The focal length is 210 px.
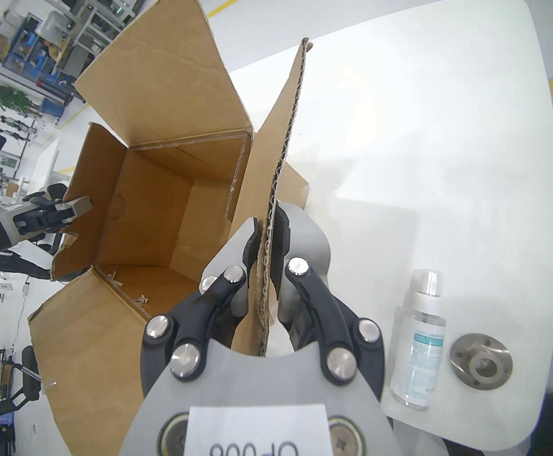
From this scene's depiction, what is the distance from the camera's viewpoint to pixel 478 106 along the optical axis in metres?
0.235

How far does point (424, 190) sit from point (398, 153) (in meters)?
0.062

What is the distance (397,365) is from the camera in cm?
21.3

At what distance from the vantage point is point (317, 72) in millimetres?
373

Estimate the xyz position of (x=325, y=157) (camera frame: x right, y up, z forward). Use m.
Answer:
(0.088, 0.101, 0.334)

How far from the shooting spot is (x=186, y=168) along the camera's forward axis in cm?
39.7

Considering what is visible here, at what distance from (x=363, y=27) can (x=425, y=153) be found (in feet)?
0.878

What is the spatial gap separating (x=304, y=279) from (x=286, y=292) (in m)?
0.011

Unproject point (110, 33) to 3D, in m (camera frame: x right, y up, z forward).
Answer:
(-2.876, 3.353, 3.356)

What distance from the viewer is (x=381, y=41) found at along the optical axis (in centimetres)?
31.8

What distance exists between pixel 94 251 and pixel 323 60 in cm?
52.9

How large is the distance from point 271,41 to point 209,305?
5.870 ft

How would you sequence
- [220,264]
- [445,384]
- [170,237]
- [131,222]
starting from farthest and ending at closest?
[170,237] > [131,222] > [445,384] > [220,264]

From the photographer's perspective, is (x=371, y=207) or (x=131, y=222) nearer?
(x=371, y=207)

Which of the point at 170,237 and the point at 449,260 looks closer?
the point at 449,260

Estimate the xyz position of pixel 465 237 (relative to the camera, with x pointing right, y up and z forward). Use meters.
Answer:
(0.220, -0.020, 0.220)

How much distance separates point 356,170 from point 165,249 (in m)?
0.409

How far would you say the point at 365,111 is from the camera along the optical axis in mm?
312

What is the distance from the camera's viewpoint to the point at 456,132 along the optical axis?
0.243 m

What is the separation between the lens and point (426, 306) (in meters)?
0.204

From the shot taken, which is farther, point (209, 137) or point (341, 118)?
point (341, 118)

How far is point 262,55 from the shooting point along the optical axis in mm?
1367

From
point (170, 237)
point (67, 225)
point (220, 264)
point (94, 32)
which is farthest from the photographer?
point (94, 32)
